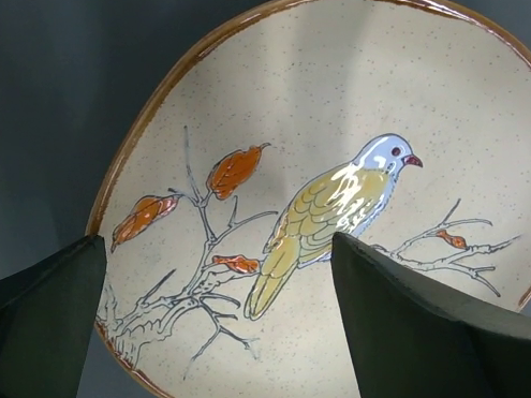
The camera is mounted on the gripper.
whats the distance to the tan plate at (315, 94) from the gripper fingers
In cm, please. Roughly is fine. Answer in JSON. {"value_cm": 6}
